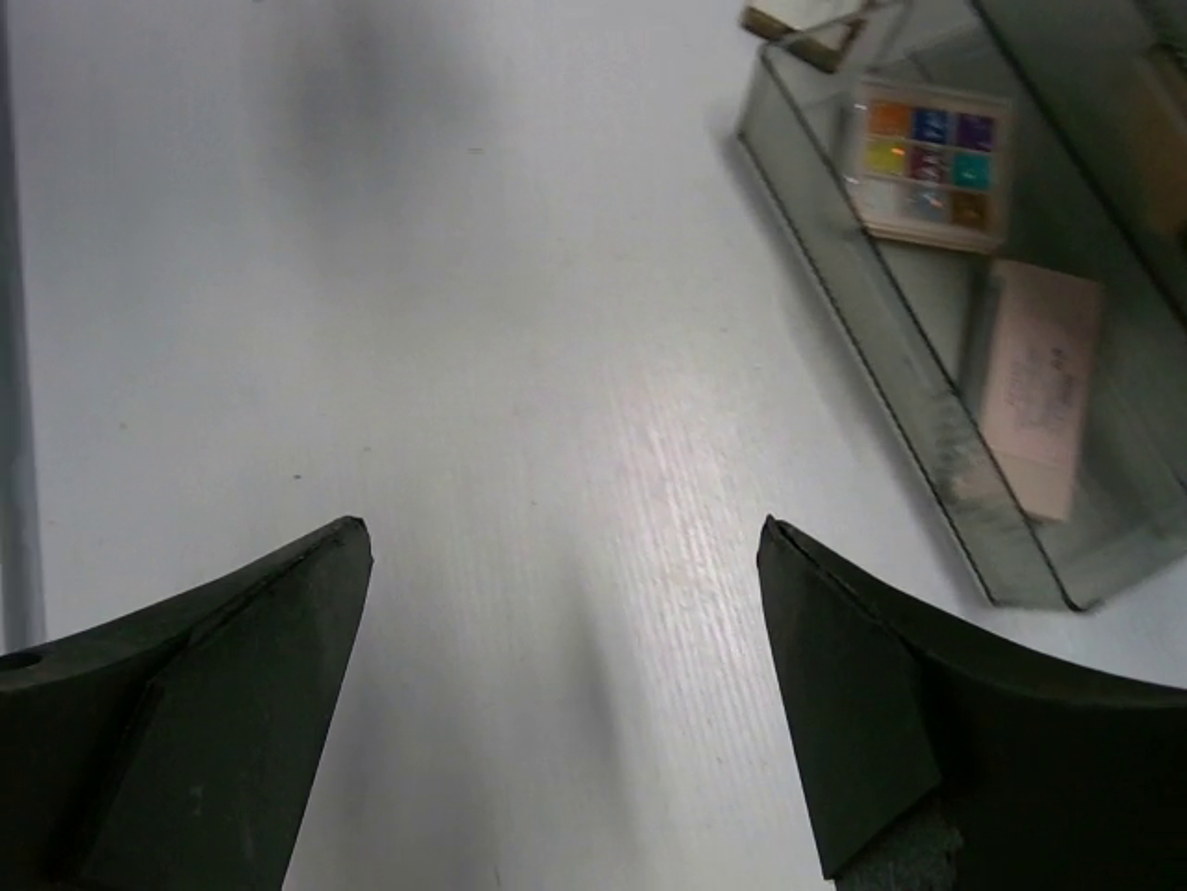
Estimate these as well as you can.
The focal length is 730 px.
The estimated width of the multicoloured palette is 0.070 meters.
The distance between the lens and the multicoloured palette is 0.319 meters.
